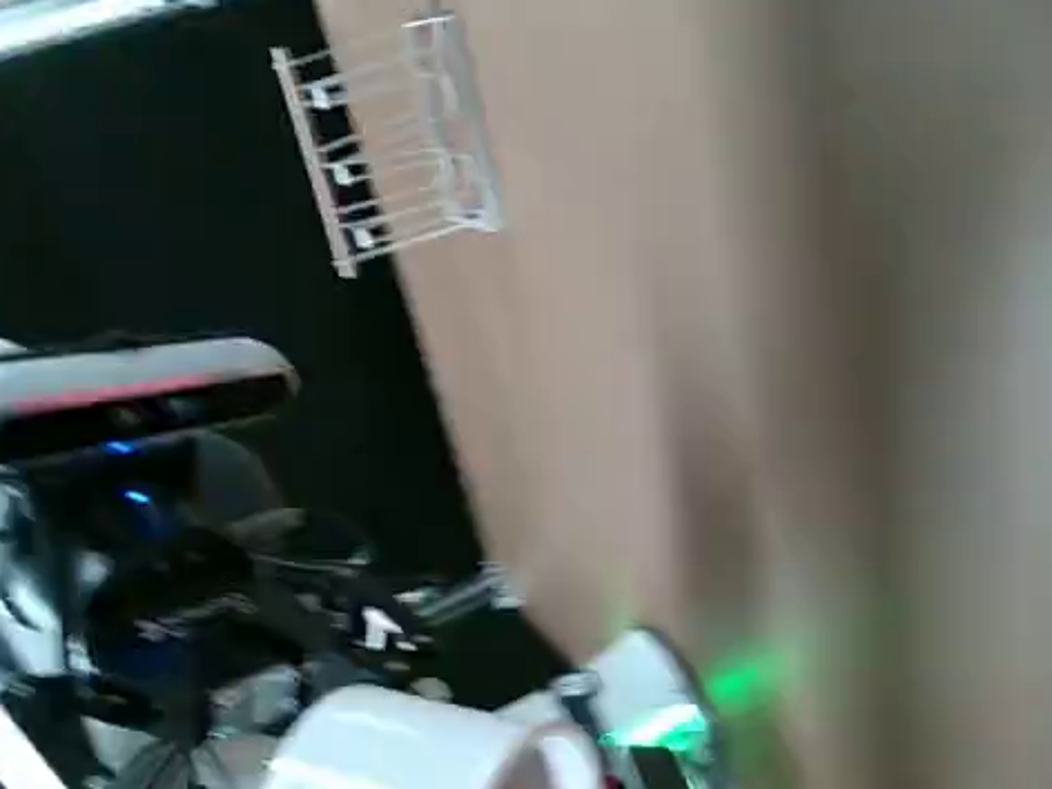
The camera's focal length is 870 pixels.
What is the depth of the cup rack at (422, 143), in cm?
113.5
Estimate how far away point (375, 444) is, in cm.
158.3
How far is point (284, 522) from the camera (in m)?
0.299
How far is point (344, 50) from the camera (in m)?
1.243
